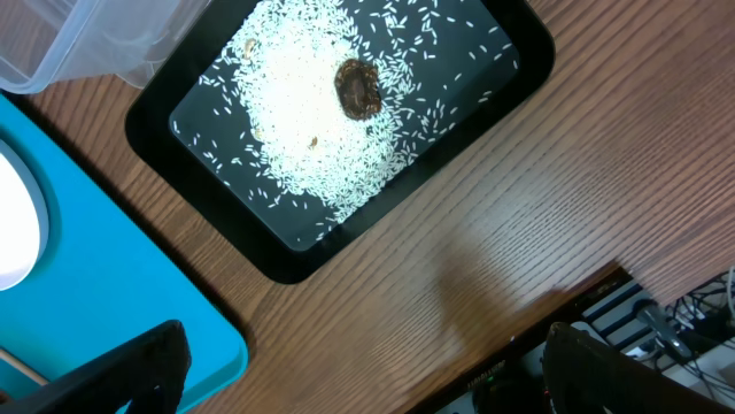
- The gripper must shift which way to line up with the white bowl @ (24, 214), left or right?
(A) right
(B) left
- B
- how far left or right do the fingers have to go to be in line with the grain-strewn black tray @ (287, 246)
(A) 73 millimetres left
(B) 73 millimetres right
- A
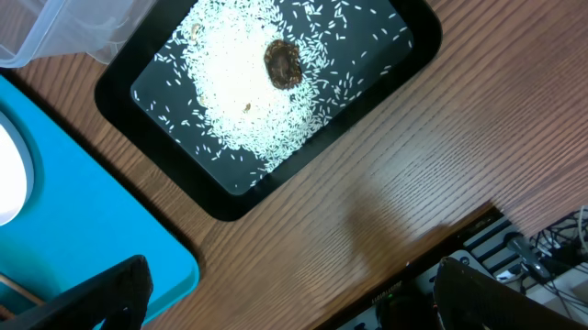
- The gripper must shift which way to line up with the white bowl @ (16, 174), left or right?
(A) left
(B) right
- A
- how far left or right do the fingers have to go to be in line with the grain-strewn black tray @ (213, 177)
(A) 90 millimetres left
(B) 90 millimetres right
- A
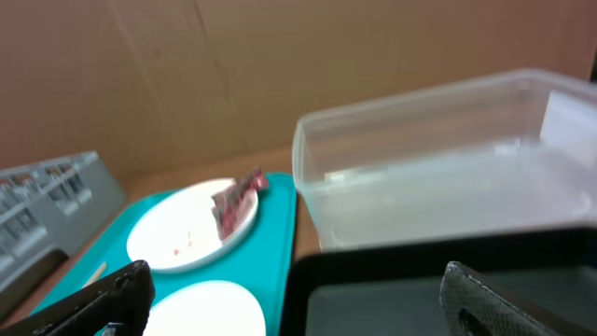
- The gripper must shift which way to line up with the plate @ (177, 228), left or right?
(A) left
(B) right
- A
- how far left or right do the fingers have to go to be in line with the black tray @ (364, 292)
(A) 63 millimetres left
(B) 63 millimetres right
- B
